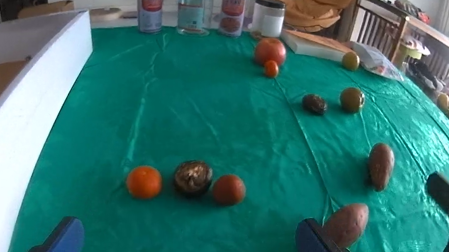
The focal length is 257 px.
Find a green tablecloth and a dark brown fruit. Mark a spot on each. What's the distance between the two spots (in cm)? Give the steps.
Green tablecloth: at (191, 129), depth ≈ 34.1 cm
Dark brown fruit: at (192, 178), depth ≈ 24.7 cm
Gap across the image ≈ 5.3 cm
Depth gap = 34.1 - 24.7 = 9.4 cm
Total distance = sqrt(gap across the image^2 + depth gap^2) = sqrt(5.3^2 + 9.4^2) = 10.8 cm
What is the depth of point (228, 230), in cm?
23.4
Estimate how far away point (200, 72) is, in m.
0.465
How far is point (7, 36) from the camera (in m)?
0.438
